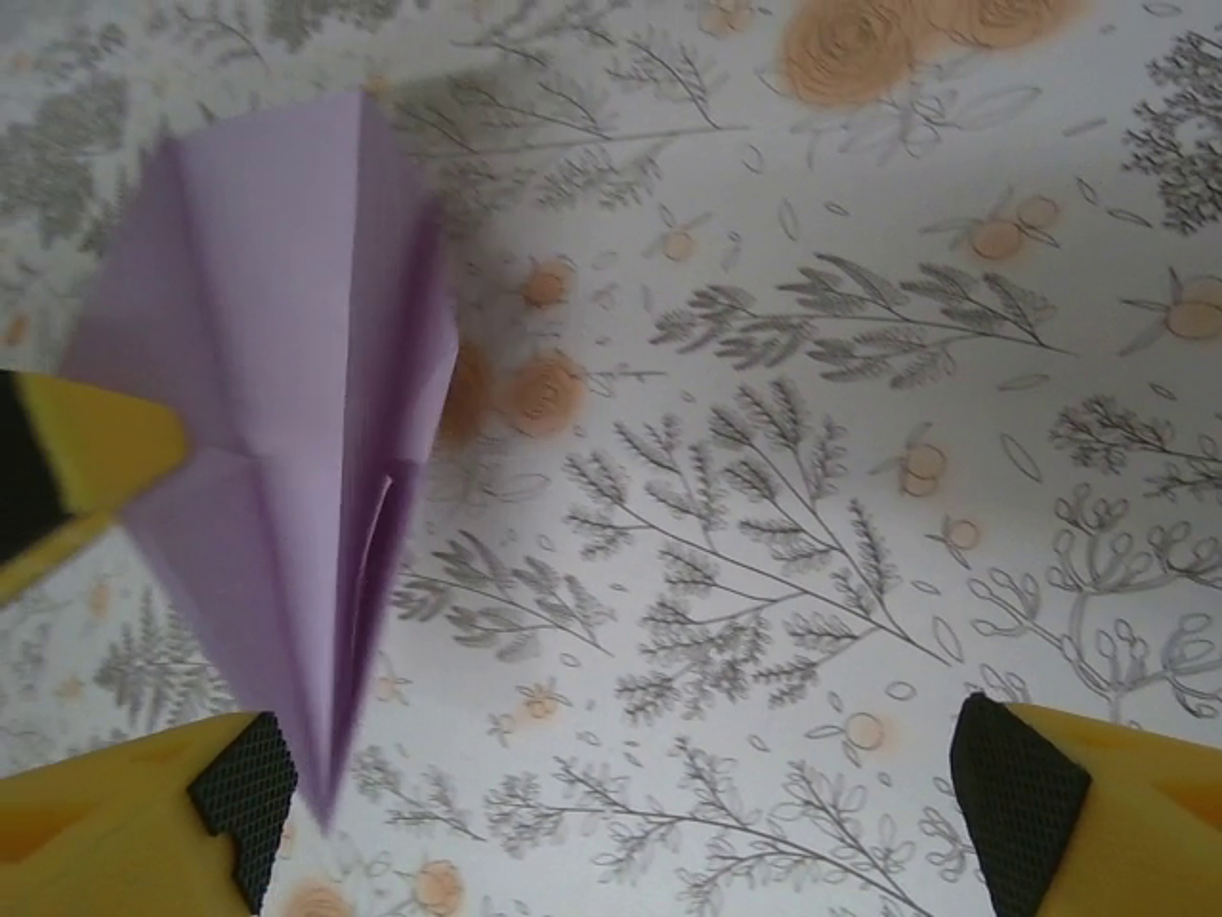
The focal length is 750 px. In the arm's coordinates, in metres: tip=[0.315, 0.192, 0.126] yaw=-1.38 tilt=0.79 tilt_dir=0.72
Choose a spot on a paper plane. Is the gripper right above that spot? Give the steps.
Paper plane: pixel (289, 421)
Spot straight below the gripper: (824, 678)
Offset right in the picture ≈ -0.125 m
Offset up in the picture ≈ 0.072 m
Picture right, in the arm's axes = (cos(yaw), sin(yaw)) = (cos(-1.38), sin(-1.38)) = (0.190, -0.982)
Picture up, in the arm's axes = (-sin(yaw), cos(yaw)) = (0.982, 0.190)
Move = offset right × picture right + offset up × picture up = -0.125 × (0.190, -0.982) + 0.072 × (0.982, 0.190) = (0.047, 0.136) m
Goal = tip + move = (0.315, 0.192) + (0.047, 0.136) = (0.362, 0.328) m
Length of the move = √(0.047² + 0.136²) = 0.144 m
Lined up (within 0.02 m)? 0.144 ≥ 0.02, so no
